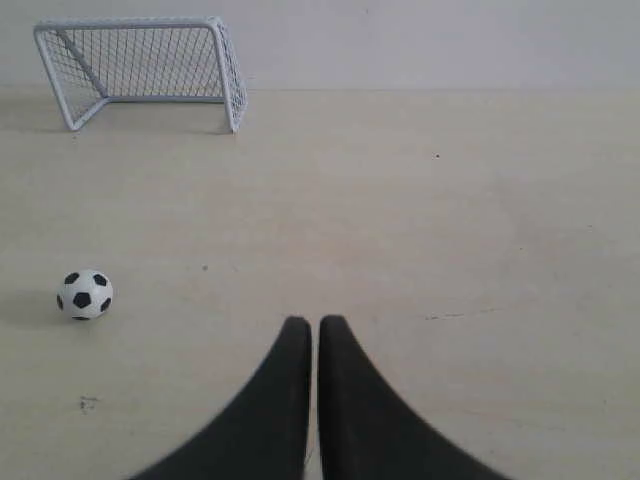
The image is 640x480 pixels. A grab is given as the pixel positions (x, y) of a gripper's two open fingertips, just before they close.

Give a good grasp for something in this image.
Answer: [[51, 336], [127, 281]]

